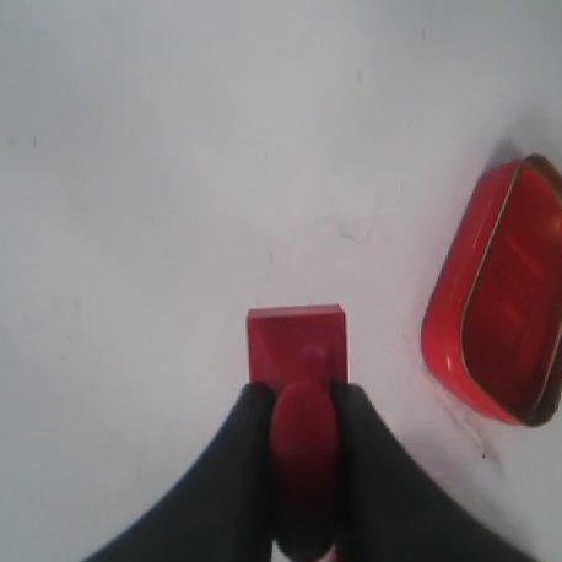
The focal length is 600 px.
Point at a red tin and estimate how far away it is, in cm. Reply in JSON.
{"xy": [512, 288], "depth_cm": 31.0}
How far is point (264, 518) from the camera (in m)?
0.09
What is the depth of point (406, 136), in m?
0.29
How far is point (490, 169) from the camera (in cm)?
32.3
